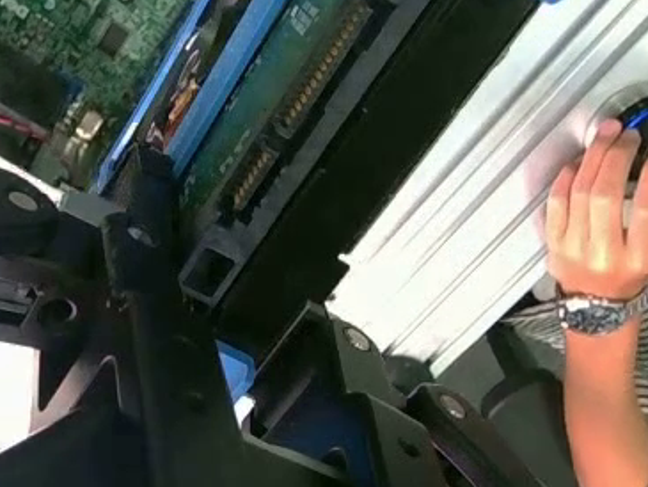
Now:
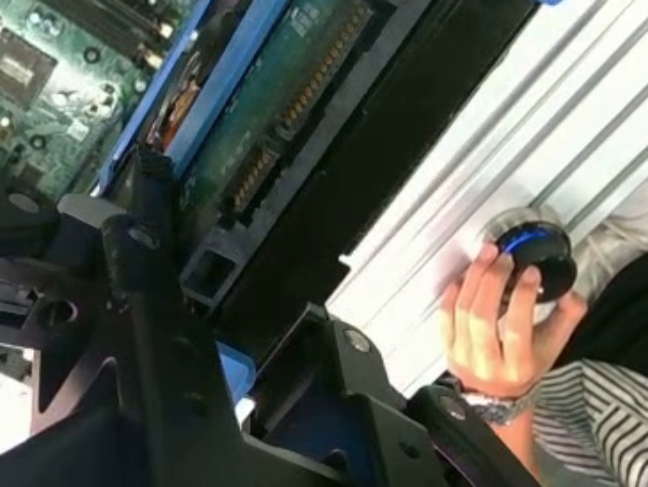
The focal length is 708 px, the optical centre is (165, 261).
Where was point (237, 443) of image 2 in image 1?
on the gripper
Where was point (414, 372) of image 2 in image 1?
[512, 276]
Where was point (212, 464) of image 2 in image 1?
on the gripper
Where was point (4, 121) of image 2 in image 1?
out of view
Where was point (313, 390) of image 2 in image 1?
on the gripper
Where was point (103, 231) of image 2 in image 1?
on the gripper
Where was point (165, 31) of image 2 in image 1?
out of view
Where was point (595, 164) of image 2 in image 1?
out of view
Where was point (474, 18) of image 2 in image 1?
on the gripper
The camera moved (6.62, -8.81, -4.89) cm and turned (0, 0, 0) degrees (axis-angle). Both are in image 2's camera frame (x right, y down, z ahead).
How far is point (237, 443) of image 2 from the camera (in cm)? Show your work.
Match in image 1: it moves with the camera, so can't triangulate
Depth by eye ≈ 7.8 cm
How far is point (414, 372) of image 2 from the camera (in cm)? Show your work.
Match in image 1: (512, 276)
Lens distortion: small
With the camera's turn undone = (512, 276) rotated by (0, 0, 0) degrees = (512, 276)
Shift in x = 512 - 414 = 98 px
Pixels from centre = 512 - 165 = 347 px
Depth = (focal length × move right - pixels from centre × move ahead) / shift = (708 × 6.62 - 347 × (-4.89)) / 98 = (4686.96 - (-1696.83)) / 98 = 6383.79 / 98 = 65.1 cm
